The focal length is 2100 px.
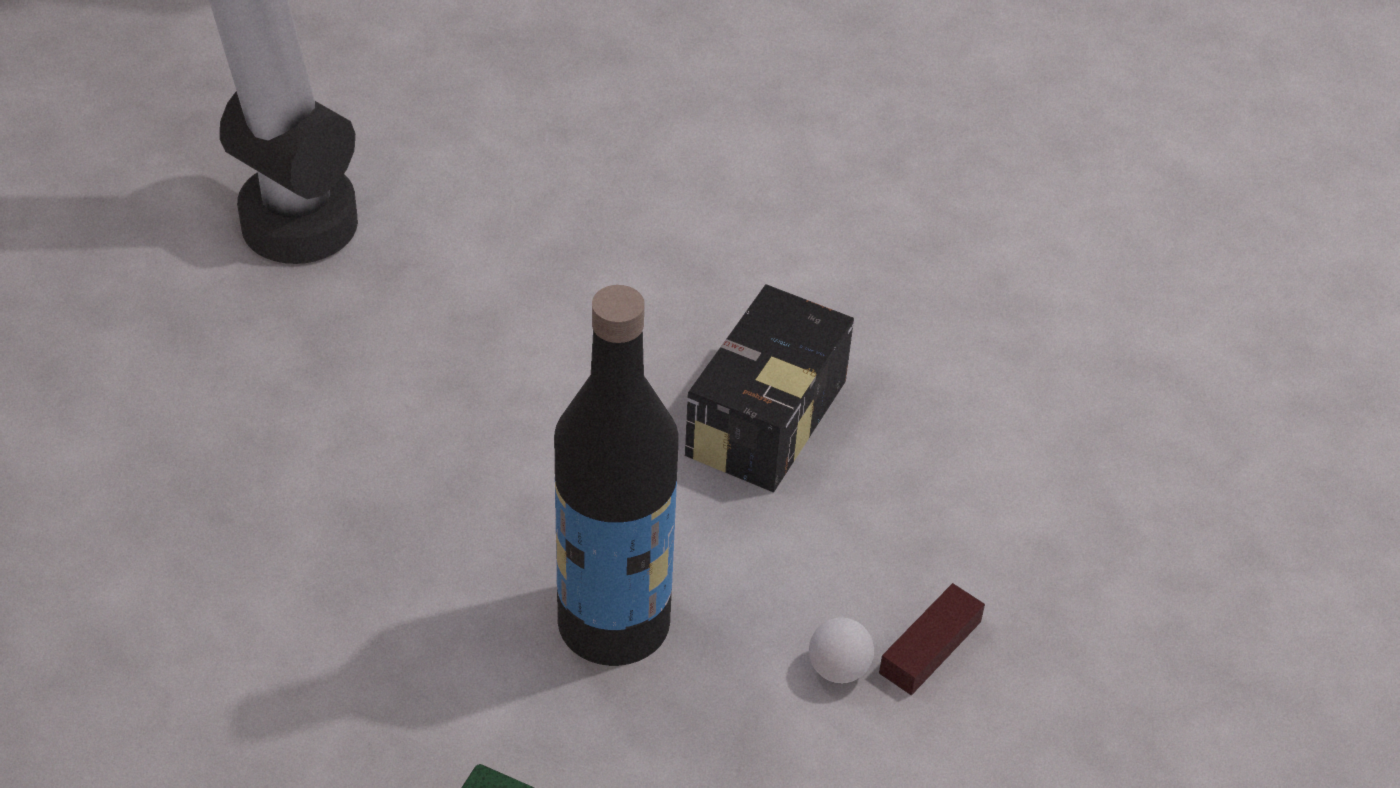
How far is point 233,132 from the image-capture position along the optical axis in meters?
1.578

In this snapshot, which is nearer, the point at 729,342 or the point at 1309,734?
the point at 1309,734

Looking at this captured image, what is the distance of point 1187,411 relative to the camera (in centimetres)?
156.7

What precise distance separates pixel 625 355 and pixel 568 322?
40.3 centimetres

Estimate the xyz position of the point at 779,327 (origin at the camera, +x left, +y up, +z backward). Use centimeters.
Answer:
(-5.7, 4.8, -151.3)

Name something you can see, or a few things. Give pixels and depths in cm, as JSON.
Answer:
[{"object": "bottle", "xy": [615, 496], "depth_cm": 126.3}, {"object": "block", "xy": [931, 639], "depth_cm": 139.1}]

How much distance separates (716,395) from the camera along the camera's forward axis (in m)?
1.466

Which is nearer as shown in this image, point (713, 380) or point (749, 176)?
point (713, 380)

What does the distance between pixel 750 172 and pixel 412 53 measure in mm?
324

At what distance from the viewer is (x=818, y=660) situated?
1.367m

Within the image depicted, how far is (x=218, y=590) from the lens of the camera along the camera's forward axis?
55.95 inches

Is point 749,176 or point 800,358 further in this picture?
point 749,176

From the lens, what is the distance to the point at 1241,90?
1.828 m

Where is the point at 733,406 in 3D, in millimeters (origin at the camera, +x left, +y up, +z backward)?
(-23, -9, -1459)

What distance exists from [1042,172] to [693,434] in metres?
0.436

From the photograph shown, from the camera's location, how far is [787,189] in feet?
5.637

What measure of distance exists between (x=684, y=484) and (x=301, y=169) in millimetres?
374

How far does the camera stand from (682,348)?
159.1 centimetres
